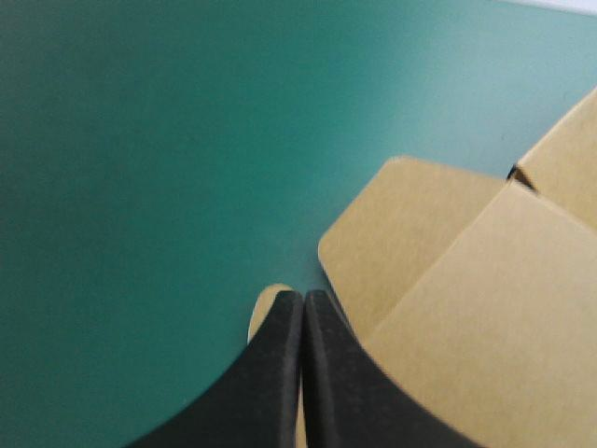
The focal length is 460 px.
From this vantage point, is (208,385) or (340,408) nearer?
(340,408)

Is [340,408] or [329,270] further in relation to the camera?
[329,270]

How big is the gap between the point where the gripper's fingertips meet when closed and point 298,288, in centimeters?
31.9

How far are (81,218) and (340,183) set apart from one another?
0.28 metres

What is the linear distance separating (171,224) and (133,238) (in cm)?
4.1

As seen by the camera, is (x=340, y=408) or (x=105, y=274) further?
(x=105, y=274)

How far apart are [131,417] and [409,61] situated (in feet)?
1.56

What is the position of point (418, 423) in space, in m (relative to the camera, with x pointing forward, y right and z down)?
(0.065, 0.017, 0.031)

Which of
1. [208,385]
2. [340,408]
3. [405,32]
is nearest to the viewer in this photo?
[340,408]

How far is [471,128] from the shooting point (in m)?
0.50

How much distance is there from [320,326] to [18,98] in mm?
643

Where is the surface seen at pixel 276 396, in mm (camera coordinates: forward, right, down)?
(73, -3, 30)

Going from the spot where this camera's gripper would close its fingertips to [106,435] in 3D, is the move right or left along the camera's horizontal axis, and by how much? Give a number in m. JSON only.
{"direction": "left", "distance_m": 0.165}

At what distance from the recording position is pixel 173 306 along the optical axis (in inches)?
17.54

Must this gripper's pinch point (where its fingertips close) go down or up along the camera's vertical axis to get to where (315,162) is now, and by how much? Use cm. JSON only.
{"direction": "up", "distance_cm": 7.5}

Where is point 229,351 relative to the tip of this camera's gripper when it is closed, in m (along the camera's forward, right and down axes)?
(0.296, -0.063, 0.103)

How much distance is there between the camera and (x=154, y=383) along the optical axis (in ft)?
1.36

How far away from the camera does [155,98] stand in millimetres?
570

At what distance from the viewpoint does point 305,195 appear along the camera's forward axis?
1.587 ft

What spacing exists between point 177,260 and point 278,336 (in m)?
0.39

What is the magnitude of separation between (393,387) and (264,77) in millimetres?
527

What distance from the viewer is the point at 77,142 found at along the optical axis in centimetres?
55.4

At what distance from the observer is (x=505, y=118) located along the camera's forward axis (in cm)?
50.0

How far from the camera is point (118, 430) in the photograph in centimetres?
40.0

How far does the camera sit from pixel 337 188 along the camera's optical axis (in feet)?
1.58

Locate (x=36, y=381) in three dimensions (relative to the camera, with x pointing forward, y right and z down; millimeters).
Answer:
(431, -242, 166)

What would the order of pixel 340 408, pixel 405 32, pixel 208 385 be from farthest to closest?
pixel 405 32 → pixel 208 385 → pixel 340 408
